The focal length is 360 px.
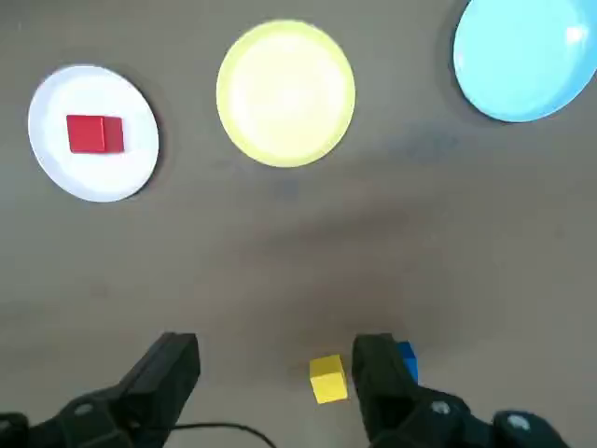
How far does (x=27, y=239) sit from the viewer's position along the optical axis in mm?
560

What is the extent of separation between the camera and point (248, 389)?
0.621m

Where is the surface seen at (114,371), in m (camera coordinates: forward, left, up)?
(0.620, 0.324, -0.250)

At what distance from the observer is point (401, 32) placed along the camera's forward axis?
1.539 ft

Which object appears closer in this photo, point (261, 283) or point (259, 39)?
point (259, 39)

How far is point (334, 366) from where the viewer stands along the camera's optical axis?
56.6 cm

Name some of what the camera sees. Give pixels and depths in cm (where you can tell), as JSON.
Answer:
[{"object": "blue cube", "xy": [409, 357]}, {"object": "yellow cube", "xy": [327, 379], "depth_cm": 54.9}]

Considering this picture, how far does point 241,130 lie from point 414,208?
0.895 ft

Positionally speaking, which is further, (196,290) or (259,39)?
(196,290)

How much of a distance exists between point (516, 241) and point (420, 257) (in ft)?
0.472

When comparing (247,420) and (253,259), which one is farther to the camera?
(247,420)

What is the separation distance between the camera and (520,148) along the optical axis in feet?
1.646

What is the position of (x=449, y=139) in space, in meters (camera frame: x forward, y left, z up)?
(0.502, -0.206, 0.124)

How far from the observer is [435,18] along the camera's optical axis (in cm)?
46.3

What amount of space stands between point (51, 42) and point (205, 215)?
30.8cm

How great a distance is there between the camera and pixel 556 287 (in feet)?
1.819

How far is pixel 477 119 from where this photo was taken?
49.4cm

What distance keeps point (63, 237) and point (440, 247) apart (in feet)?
1.904
